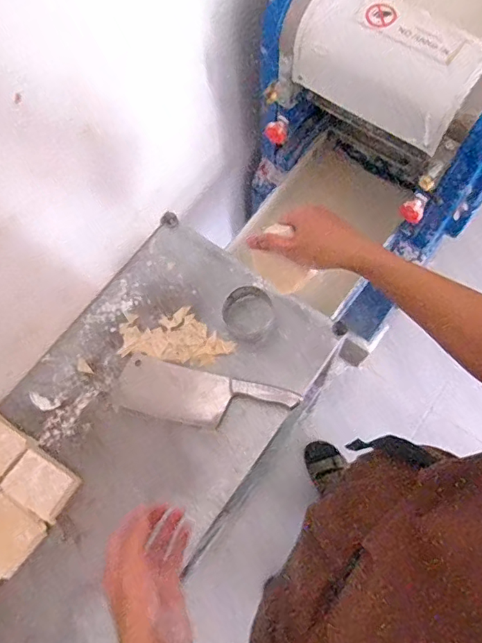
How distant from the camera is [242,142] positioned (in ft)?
2.957

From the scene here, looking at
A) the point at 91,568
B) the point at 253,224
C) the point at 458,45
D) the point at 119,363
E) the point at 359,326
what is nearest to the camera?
the point at 458,45

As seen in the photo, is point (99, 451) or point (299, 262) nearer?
point (299, 262)

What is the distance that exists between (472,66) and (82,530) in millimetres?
815

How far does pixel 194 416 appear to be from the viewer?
73.9cm

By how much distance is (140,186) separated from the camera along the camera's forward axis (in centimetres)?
80.9

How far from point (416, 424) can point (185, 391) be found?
88.1cm

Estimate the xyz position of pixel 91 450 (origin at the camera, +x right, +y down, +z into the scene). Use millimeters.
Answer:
(-232, 201, 742)

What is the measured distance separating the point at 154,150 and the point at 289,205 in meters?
0.285

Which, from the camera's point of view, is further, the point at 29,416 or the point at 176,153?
the point at 176,153

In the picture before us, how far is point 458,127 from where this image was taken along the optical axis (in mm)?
581

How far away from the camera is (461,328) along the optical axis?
475mm

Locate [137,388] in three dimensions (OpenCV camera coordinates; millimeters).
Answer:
(-168, 109, 770)

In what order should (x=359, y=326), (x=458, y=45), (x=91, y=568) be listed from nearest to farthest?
(x=458, y=45) < (x=91, y=568) < (x=359, y=326)

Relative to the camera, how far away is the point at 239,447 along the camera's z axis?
0.722 meters

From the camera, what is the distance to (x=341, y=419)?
1406mm

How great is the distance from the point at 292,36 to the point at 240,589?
4.566 ft

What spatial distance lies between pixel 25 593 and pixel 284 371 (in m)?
0.483

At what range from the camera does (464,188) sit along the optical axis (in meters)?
0.654

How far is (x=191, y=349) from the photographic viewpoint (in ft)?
2.559

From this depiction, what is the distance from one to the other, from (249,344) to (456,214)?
0.380 m

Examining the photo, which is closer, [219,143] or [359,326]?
[219,143]

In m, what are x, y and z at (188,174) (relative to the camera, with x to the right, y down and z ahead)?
(-0.100, -0.277, 0.892)
